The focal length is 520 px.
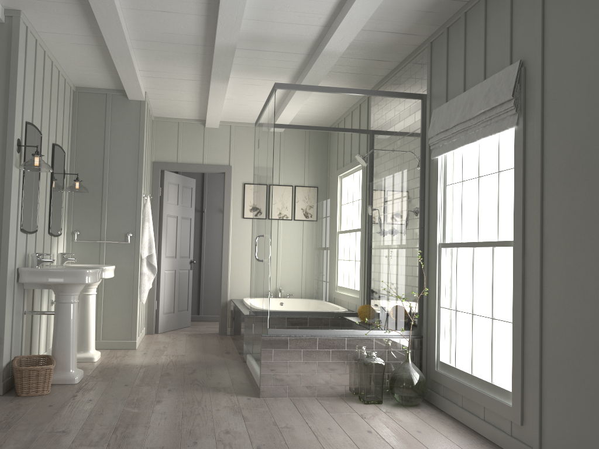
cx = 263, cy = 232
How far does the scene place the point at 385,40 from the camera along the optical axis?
4.10 metres

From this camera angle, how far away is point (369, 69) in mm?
4760

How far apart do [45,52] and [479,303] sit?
396 cm

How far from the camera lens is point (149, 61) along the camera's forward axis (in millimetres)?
4703

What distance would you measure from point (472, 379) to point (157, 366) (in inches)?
108

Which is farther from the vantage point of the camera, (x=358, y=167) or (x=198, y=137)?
(x=198, y=137)

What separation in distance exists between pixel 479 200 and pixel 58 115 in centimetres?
380

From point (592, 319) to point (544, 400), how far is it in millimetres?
546

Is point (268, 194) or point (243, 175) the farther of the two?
point (243, 175)

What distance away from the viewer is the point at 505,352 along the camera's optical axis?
296 cm

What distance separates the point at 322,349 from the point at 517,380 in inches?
55.8

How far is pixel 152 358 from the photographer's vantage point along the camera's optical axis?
507cm

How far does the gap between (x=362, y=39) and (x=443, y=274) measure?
194 centimetres

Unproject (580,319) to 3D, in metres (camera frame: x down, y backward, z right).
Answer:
(0.40, -2.39, 1.46)

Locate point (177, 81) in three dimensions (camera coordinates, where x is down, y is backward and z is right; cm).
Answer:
(-153, -525, -87)

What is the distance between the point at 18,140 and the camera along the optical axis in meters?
3.83

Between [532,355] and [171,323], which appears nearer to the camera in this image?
[532,355]

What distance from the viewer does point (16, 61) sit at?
376cm

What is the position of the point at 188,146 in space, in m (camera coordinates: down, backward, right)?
(-1.12, -6.70, -0.97)

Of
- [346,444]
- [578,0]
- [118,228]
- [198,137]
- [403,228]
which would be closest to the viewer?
[578,0]

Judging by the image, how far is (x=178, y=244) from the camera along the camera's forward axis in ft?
23.0

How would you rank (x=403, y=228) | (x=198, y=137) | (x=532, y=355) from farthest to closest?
(x=198, y=137) > (x=403, y=228) > (x=532, y=355)

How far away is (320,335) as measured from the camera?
3867mm
